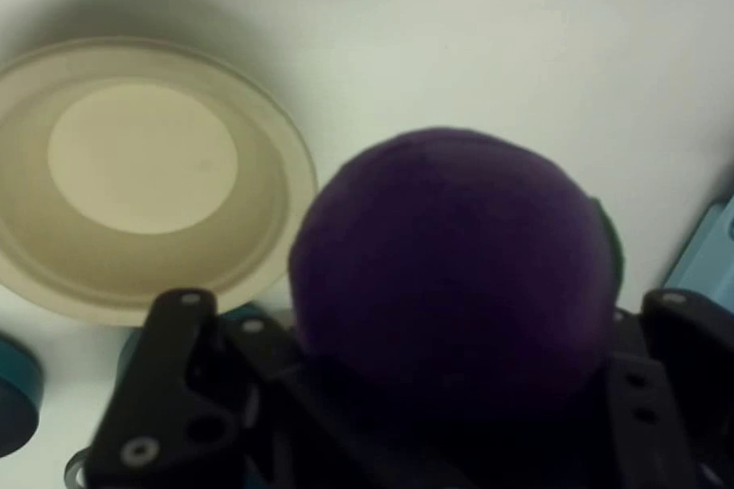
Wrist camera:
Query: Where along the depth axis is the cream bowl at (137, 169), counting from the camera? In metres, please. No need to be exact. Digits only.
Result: 0.29
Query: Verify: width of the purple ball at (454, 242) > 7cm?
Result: no
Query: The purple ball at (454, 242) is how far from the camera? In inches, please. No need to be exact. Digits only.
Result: 4
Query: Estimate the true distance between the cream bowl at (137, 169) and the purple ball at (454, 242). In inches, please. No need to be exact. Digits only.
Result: 9
